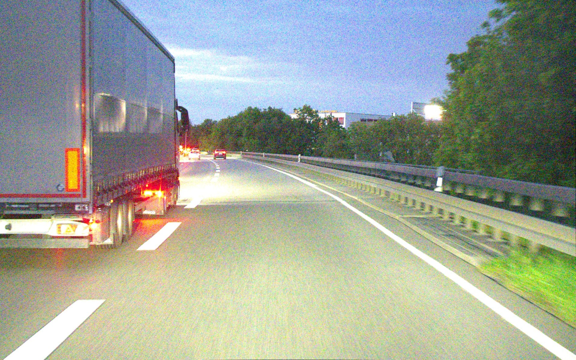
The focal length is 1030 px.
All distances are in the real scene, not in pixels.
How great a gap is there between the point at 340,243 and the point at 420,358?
9617 mm

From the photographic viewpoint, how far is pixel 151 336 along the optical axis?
8656mm

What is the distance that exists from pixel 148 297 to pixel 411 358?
4.02 metres

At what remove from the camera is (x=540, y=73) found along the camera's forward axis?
101ft

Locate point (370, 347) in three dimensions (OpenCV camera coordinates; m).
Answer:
(0.68, 1.38, 8.33)

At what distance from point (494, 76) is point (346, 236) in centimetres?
1757

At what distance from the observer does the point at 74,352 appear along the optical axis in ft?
26.0

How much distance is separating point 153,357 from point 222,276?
5200mm

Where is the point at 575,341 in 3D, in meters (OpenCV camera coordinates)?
(2.41, 1.37, 8.58)

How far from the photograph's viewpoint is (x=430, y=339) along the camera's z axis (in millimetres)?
8657

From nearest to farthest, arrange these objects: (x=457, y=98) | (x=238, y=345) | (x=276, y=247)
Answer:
(x=238, y=345) → (x=276, y=247) → (x=457, y=98)

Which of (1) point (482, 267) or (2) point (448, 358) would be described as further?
(1) point (482, 267)

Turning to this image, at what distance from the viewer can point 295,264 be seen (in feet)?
47.2

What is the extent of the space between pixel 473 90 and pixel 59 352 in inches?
1192

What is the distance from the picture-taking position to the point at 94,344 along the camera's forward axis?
8.35 m

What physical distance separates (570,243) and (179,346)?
559 centimetres

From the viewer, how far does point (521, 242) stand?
52.4ft

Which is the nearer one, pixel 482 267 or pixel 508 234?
pixel 482 267

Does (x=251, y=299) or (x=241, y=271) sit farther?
(x=241, y=271)

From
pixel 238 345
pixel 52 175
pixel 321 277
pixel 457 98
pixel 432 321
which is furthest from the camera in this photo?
pixel 457 98

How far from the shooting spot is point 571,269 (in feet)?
36.7

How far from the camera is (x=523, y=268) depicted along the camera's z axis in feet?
42.2

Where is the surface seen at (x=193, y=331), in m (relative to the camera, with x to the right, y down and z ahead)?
(-0.80, 1.34, 8.92)
